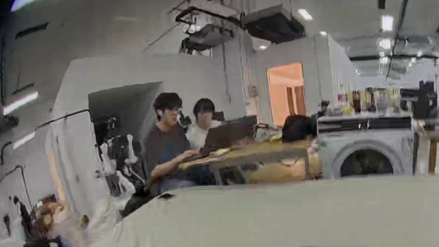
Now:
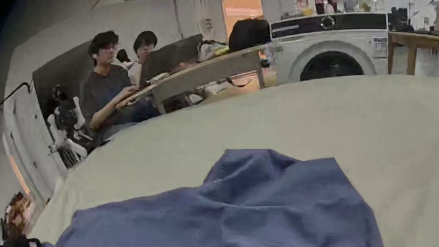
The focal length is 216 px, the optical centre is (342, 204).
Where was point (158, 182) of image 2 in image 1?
out of view
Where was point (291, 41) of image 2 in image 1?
[334, 138]
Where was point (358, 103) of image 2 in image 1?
[387, 211]
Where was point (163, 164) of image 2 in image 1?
[247, 243]
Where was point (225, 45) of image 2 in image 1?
[278, 132]
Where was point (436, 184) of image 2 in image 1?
out of view
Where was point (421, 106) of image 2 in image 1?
[432, 212]
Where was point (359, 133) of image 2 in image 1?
[386, 240]
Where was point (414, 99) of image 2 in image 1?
[428, 204]
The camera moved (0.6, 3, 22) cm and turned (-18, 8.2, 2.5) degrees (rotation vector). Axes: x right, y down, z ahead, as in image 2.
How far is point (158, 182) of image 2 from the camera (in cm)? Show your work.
Match in image 1: out of view, so can't triangulate
Depth by eye ≈ 29.6 cm
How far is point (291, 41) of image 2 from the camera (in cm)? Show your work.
Match in image 1: (334, 138)
Lens distortion: too large to triangulate
Depth by eye ≈ 84.8 cm
